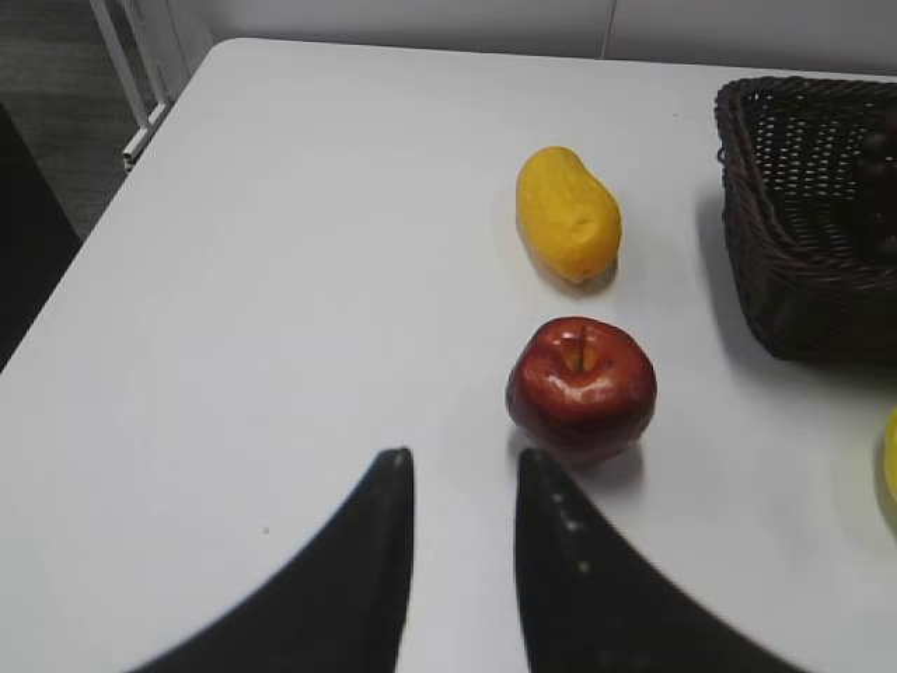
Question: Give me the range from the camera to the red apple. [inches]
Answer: 12.5 inches.

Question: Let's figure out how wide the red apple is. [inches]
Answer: 2.7 inches.

